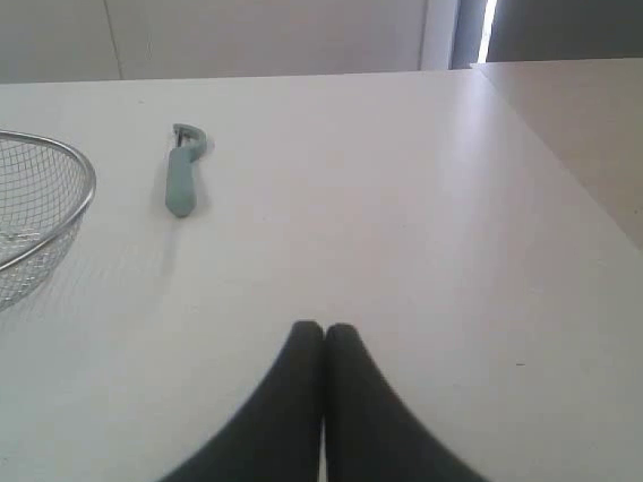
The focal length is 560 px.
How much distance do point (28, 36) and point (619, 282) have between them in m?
1.012

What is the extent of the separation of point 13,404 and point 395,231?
27.4 centimetres

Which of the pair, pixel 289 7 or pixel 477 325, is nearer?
pixel 477 325

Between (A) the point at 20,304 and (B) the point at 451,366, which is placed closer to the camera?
(B) the point at 451,366

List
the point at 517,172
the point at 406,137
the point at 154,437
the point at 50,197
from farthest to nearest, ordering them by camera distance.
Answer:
the point at 406,137
the point at 517,172
the point at 50,197
the point at 154,437

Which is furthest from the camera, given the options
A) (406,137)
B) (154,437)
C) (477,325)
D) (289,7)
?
(289,7)

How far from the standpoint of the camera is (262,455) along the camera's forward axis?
0.232ft

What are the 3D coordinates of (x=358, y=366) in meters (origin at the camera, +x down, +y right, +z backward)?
(0.022, 0.006, -0.098)

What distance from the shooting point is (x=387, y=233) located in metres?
0.432

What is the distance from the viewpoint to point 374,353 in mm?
334

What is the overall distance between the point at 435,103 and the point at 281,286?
350 mm

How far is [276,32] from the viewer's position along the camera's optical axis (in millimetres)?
1038

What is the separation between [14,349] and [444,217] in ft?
1.027

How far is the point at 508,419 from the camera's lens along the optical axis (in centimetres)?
29.6

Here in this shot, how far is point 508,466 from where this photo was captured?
0.902 feet

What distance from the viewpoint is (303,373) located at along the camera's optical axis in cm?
9.3

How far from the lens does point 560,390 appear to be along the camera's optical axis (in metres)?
0.309

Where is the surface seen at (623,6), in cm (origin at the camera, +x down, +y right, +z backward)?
(-37.7, 48.4, -88.5)

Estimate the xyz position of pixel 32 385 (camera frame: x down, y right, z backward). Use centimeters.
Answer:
(8.1, -16.3, -32.2)

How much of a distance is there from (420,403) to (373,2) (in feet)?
2.965

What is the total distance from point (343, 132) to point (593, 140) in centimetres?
24.7

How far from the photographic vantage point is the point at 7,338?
351 mm
